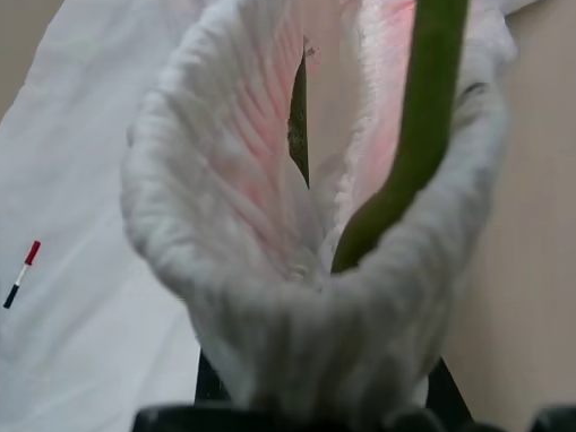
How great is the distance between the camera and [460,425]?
6.7 centimetres

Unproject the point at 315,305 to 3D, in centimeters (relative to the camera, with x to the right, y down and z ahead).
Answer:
(0.5, 1.6, 8.0)

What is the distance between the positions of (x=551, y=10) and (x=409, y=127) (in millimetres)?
177

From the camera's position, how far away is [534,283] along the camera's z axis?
20.5 cm

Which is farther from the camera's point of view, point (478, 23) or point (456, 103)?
point (478, 23)

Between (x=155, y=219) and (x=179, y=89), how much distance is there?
42mm

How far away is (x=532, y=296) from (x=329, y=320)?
16.0 cm

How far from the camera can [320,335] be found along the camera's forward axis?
0.257ft

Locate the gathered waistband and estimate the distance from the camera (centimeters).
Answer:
(244,221), 12.8 centimeters

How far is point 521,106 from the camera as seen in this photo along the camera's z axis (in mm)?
224

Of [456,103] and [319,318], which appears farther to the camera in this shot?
[456,103]

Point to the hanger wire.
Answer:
(431,85)

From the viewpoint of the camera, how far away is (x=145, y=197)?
0.096 meters

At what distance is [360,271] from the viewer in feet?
0.294

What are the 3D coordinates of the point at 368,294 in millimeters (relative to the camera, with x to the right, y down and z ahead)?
(15, 14, 84)

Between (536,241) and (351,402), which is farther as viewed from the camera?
(536,241)

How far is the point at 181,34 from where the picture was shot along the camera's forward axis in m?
0.215

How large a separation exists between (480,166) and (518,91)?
15.0cm

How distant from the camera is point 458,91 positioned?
0.109m
